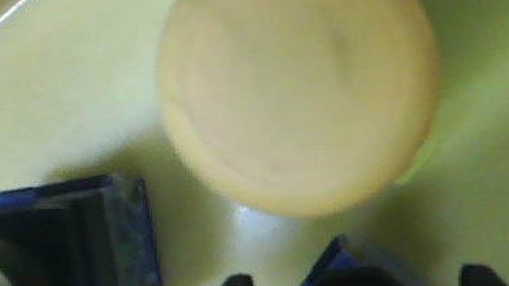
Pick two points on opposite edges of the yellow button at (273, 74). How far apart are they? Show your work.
True size ≈ 3.8 cm
Endpoints: (158, 74), (436, 74)
Size in pixels = 436 - 158 = 278 px
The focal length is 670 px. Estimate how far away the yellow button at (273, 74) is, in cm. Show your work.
Distance from the camera = focal length × true size / size in pixels = 670 × 3.8 / 278 = 9.2 cm
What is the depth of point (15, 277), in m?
0.109
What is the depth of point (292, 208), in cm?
9.2
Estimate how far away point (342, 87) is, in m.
0.090
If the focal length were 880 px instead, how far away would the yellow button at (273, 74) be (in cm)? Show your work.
Distance from the camera = focal length × true size / size in pixels = 880 × 3.8 / 278 = 12.0 cm
